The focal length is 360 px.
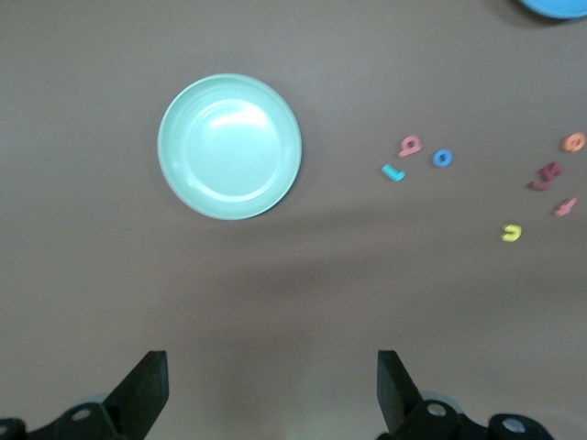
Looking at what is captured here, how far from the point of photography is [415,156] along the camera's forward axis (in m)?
0.525

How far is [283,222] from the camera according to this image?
542 millimetres

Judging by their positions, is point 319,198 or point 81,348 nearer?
point 319,198

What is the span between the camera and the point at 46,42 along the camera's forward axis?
18.91 inches

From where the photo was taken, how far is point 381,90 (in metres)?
0.504

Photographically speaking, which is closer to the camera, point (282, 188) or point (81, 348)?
point (282, 188)

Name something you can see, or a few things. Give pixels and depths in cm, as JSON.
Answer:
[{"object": "green plate", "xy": [229, 148], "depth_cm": 51.1}]

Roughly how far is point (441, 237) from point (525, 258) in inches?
5.65

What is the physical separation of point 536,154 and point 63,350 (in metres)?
0.808

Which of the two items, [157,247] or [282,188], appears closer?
[282,188]

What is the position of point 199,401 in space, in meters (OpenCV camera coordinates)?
(-0.167, 0.306, 0.607)

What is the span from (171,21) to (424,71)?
0.355m

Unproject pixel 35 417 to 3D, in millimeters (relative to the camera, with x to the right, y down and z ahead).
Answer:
(-448, 332, 607)

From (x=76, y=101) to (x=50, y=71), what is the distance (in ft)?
0.163

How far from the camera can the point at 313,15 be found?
48.0cm

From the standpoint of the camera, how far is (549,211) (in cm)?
54.7

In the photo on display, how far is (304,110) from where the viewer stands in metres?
0.508

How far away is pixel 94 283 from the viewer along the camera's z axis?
0.557 metres
